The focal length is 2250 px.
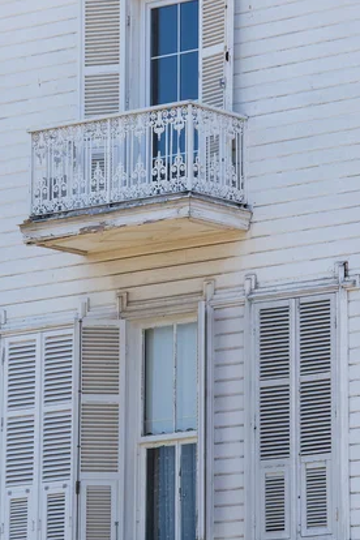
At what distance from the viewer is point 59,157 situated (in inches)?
960

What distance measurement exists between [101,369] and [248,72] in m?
3.57

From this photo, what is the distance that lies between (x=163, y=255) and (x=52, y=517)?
307 cm

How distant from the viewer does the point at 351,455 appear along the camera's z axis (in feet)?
73.3

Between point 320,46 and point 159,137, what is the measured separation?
6.72ft

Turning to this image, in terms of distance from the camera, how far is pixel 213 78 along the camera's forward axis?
24297mm

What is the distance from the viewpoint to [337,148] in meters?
23.2

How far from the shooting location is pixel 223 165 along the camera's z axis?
2364 centimetres

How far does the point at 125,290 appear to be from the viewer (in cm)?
2467

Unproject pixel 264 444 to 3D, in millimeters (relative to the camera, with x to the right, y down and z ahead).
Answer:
(861, 1782, 23073)

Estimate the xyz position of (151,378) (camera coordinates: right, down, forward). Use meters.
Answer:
(-0.30, 1.18, 24.45)

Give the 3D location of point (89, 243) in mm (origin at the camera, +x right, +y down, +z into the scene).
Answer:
(-983, -290, 24426)

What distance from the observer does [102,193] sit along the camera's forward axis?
940 inches

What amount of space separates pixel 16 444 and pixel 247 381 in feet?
9.96

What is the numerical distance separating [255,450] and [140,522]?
5.63 ft

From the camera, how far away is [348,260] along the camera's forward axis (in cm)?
2291

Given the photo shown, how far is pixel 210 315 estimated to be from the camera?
23743 millimetres

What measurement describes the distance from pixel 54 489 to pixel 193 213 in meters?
3.51
